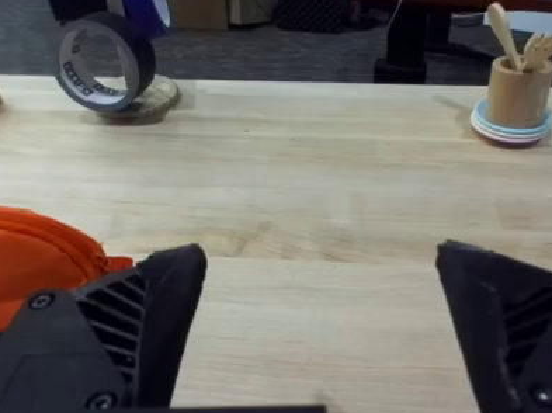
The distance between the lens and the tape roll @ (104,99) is 556 millimetres.
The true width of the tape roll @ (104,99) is 98 millimetres.
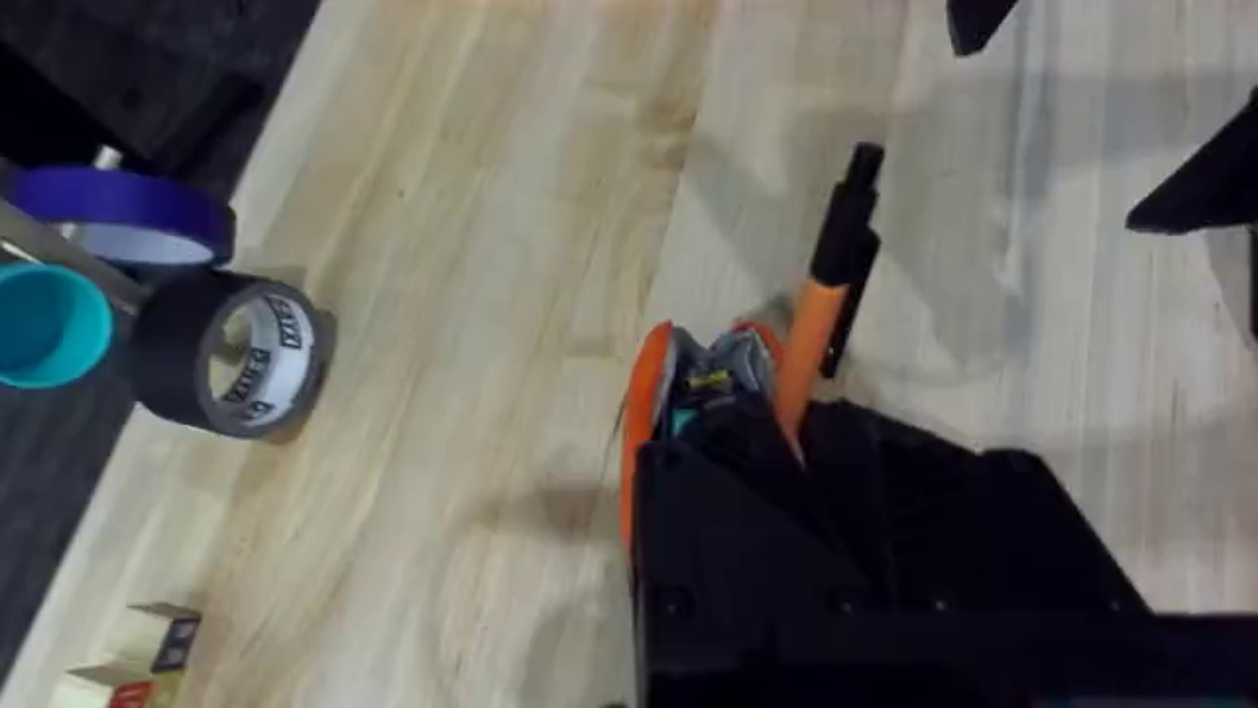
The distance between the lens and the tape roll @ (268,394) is 445 millimetres.
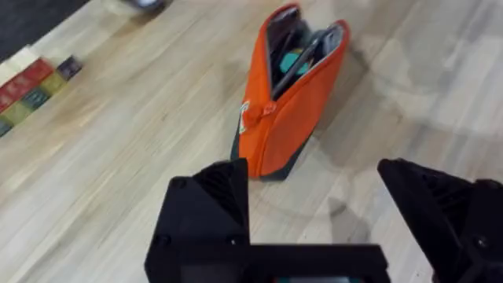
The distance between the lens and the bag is 396 millimetres.
